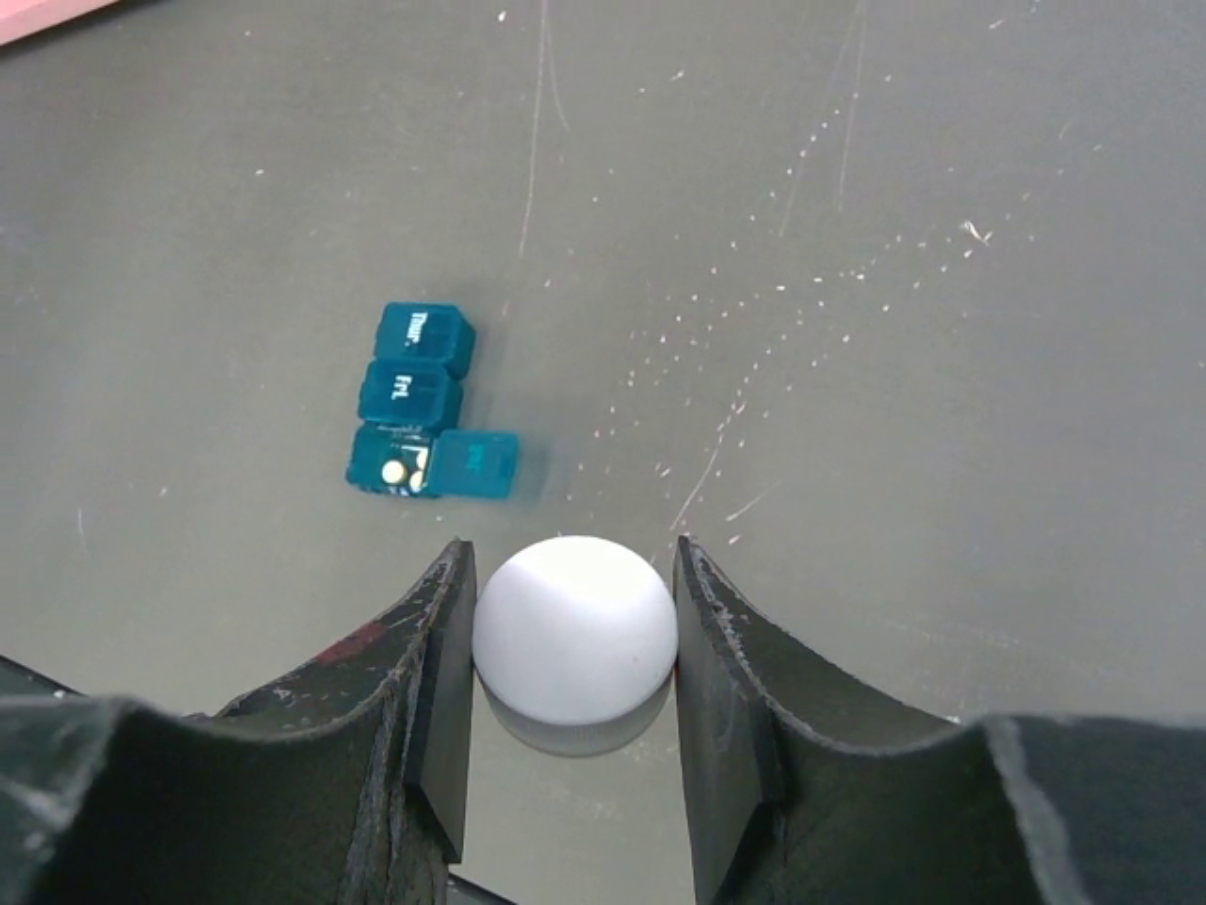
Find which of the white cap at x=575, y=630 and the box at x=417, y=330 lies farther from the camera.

The box

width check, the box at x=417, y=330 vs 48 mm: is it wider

No

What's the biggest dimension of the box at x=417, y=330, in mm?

Approx. 43 mm

